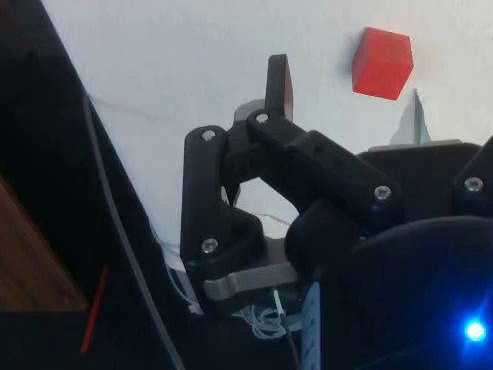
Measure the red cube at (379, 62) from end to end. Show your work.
Real size ≈ 6.8 cm
Edge pixels: (372, 96), (387, 31)
Size in pixels = sqrt((387 - 372)^2 + (96 - 31)^2) = 67 px
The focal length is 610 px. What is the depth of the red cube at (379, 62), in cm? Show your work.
Distance = focal length * real size / size in pixels = 610 * 6.8 / 67 = 61.9 cm
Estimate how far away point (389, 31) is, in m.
0.632
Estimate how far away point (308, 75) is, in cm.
67.8
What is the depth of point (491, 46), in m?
0.646
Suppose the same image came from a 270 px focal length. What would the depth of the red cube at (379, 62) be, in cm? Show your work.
Distance = focal length * real size / size in pixels = 270 * 6.8 / 67 = 27.4 cm
